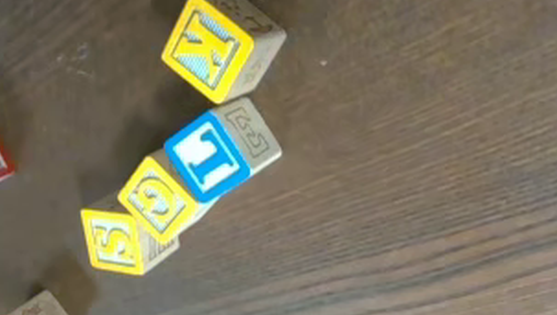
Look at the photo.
depth of the surface at (355,111)
Answer in millimetres. Digits only.
243
Tell me how far into the scene the surface at (197,115) sits, measured from the camera. Answer in millimetres. Digits only.
275
How much is the distance from the surface at (355,111) to the surface at (133,256)? Answer in millimetres. Digits only.
121
please estimate depth for the surface at (133,256)
Answer in millimetres. Digits only.
276
